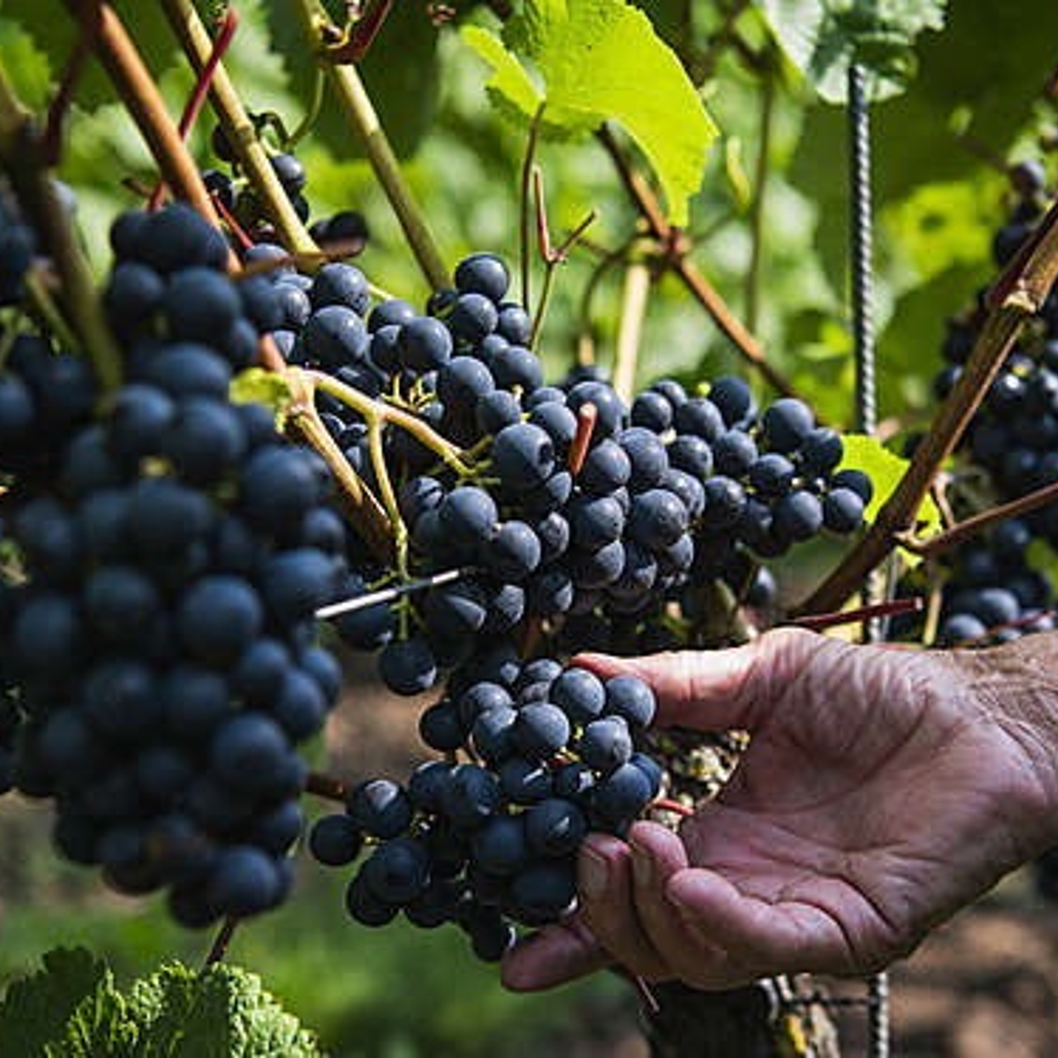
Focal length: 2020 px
Out of the bunch of grapes at (547, 476) and the grape cluster at (77, 536), which is closer in?

the grape cluster

Could you estimate how far the point at (117, 739) is from the camera?

0.425m

How far is the point at (946, 884) from me, looking through this camera?

0.598m

What distance is the point at (272, 818) from the camera at?

0.438m

